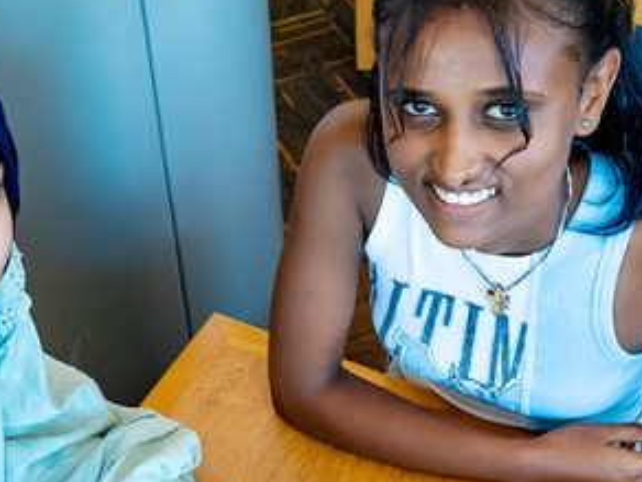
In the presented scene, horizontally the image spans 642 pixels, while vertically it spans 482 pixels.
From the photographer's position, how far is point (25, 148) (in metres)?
1.57

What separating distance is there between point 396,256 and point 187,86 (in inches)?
18.3

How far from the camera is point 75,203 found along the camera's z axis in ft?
5.33

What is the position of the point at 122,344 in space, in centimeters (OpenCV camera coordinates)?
(-30, 16, 180)

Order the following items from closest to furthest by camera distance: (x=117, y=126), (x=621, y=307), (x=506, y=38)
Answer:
(x=506, y=38)
(x=621, y=307)
(x=117, y=126)

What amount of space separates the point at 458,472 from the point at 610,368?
0.23 m

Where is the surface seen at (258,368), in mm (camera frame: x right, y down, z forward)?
(-65, 132, 1250)

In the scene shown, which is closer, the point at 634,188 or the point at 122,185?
the point at 634,188

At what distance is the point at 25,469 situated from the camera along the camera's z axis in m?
1.17

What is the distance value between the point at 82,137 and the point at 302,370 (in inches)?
21.7

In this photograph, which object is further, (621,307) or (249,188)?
(249,188)

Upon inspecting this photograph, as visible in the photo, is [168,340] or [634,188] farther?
[168,340]

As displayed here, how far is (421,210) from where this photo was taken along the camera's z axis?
1.16 metres

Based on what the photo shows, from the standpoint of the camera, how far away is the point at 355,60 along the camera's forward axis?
9.63ft

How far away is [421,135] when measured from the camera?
1081 mm

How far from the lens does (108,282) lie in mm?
1718

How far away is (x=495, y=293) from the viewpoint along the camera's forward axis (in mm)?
1238

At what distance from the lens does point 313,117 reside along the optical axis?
2780 mm

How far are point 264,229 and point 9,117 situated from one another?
0.48 metres

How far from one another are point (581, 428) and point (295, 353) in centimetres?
28

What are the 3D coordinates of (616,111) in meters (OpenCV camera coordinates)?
(0.27, -0.12, 1.15)

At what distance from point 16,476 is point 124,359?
2.14 ft

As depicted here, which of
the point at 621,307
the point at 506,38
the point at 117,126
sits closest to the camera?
the point at 506,38
